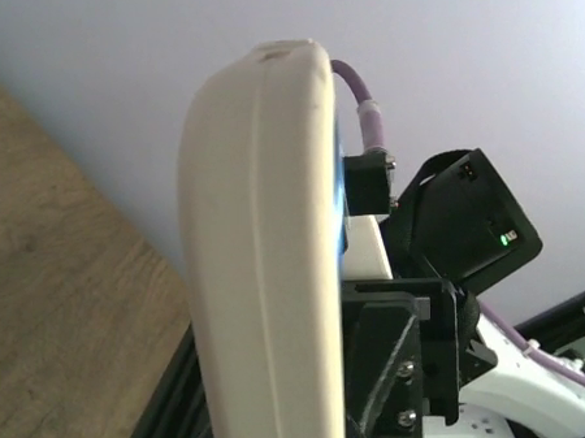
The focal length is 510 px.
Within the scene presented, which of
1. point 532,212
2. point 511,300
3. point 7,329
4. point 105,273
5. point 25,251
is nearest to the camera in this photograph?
point 7,329

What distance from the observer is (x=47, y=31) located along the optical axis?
641 millimetres

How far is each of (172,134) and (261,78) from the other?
0.644 metres

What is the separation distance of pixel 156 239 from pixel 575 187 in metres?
0.559

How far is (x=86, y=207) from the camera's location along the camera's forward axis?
61.4 cm

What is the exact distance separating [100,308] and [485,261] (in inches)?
16.22

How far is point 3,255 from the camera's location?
1.551ft

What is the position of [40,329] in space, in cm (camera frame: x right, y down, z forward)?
(-23.3, 10.2, 45.7)

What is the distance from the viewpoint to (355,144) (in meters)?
0.644

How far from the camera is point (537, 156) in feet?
2.070

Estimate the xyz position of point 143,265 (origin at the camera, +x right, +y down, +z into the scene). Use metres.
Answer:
(-0.189, 0.060, 0.636)

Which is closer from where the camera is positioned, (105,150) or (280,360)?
(280,360)

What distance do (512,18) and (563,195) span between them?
0.736 ft

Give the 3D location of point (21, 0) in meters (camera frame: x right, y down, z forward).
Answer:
(-0.336, -0.270, 0.631)

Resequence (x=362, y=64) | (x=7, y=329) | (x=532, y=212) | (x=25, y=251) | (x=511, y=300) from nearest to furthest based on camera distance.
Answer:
(x=7, y=329), (x=25, y=251), (x=362, y=64), (x=532, y=212), (x=511, y=300)

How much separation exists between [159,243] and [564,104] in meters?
0.551

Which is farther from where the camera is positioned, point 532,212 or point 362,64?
point 532,212

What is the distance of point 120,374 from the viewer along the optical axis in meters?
0.501

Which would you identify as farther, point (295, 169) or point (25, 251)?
point (25, 251)

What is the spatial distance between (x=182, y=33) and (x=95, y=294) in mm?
327

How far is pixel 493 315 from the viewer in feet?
1.255

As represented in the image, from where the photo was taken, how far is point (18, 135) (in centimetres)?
59.1

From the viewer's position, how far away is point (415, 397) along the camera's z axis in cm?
19.4
